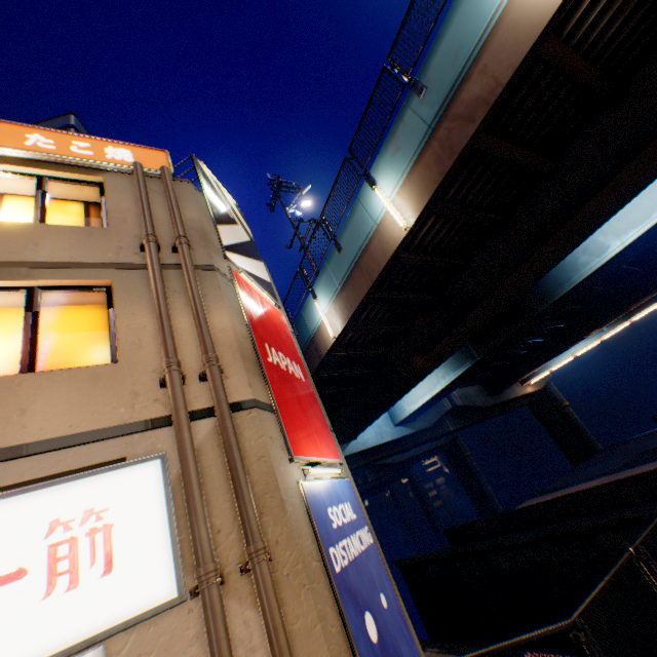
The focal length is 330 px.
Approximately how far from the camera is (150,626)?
10.6 feet

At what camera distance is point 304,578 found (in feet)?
13.0

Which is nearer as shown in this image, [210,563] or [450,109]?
[210,563]

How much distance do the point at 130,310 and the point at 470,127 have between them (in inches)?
303

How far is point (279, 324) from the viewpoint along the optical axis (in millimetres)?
8562

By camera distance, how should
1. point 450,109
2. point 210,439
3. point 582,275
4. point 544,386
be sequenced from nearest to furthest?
point 210,439, point 450,109, point 582,275, point 544,386

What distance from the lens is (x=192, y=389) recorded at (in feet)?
16.0

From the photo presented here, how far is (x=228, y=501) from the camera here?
416 centimetres

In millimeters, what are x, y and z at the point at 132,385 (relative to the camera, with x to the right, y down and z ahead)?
(-2728, 795, 4582)

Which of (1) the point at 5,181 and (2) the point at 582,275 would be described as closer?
(1) the point at 5,181

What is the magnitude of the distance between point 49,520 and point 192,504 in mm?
1314

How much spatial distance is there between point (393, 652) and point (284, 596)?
2.56 metres

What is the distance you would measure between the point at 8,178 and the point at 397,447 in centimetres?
2388

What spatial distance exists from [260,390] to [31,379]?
298cm

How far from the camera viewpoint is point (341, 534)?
538cm

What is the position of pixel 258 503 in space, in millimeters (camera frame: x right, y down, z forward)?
(-915, 2277, 4273)

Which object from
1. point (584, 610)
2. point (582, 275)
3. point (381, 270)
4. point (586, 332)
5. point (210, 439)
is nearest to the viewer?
point (210, 439)

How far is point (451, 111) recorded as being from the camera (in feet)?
24.6

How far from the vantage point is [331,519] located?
5301 millimetres

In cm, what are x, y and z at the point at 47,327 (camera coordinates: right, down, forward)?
(-444, -1, 519)

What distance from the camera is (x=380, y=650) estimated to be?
15.0ft

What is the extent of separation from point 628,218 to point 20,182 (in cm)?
1763

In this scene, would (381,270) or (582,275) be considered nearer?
(381,270)
